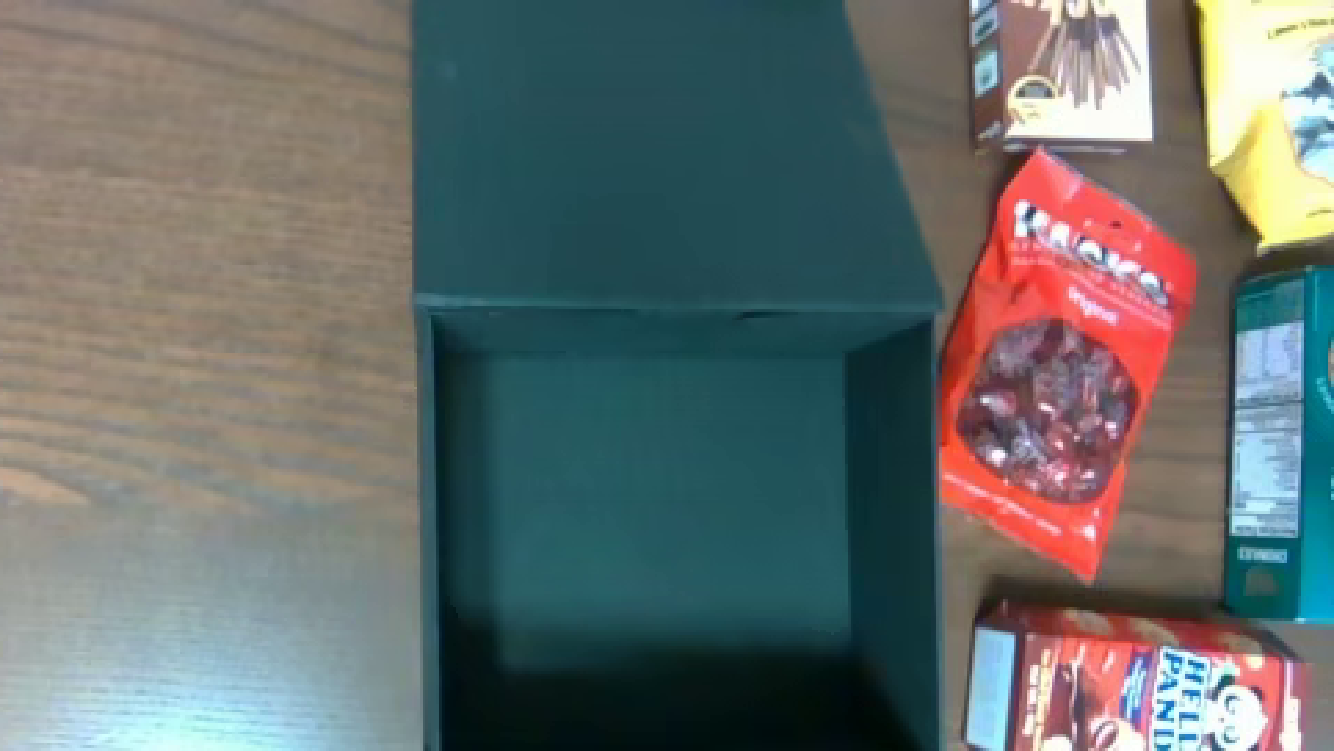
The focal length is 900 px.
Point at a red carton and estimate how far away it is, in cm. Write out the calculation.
Pixel: (1125, 702)
Edges: (970, 688), (1300, 717)
Apparent size = sqrt((1300 - 970)^2 + (717 - 688)^2) = 331 px
Actual size ≈ 14.4 cm
Distance = focal length * actual size / apparent size = 900 * 14.4 / 331 = 39.2 cm
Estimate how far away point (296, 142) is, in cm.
39.0
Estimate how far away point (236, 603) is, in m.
0.39
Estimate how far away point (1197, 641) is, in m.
0.40
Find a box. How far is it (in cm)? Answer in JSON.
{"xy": [678, 288], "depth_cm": 33.2}
